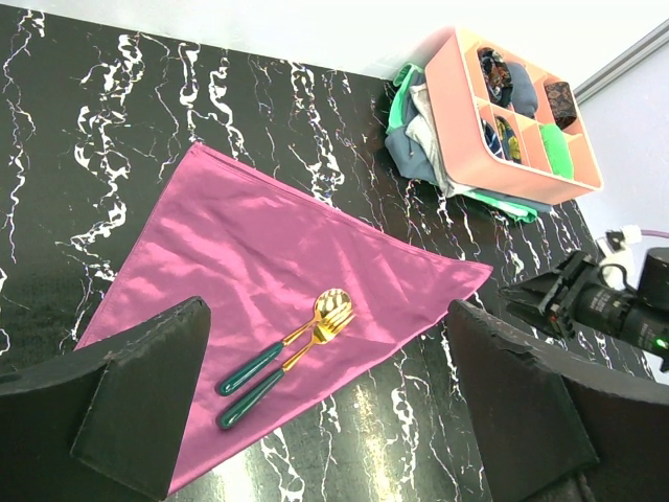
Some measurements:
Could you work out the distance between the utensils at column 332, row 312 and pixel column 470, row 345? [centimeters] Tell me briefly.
Just about 35.9 centimeters.
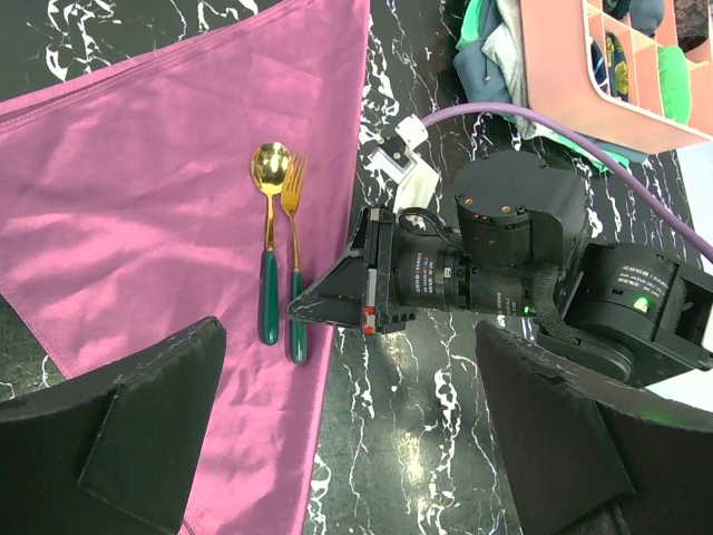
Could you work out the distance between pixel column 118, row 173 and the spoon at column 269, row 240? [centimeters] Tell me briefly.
Just about 13.3 centimeters.
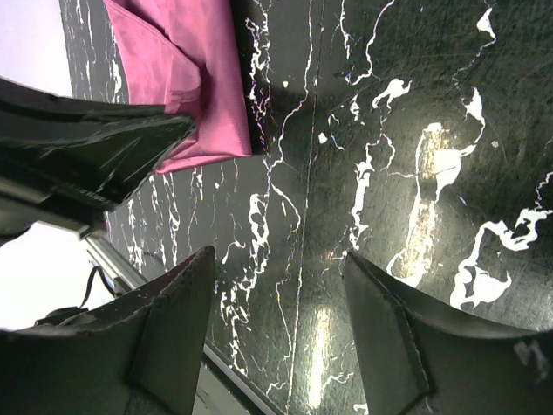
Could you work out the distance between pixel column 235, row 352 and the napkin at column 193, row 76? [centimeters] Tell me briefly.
Just about 27.6 centimeters.
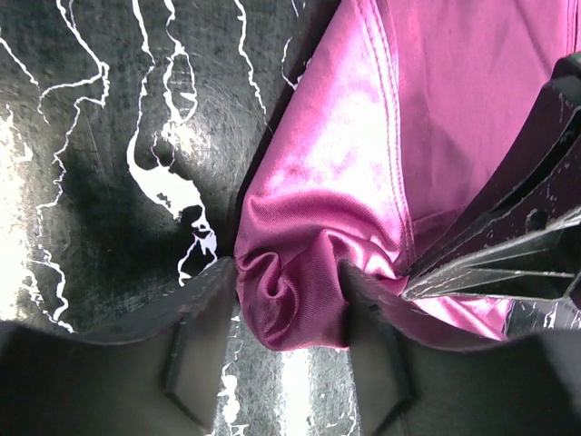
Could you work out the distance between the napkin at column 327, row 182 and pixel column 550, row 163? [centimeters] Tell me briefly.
Just about 9.0 centimeters.
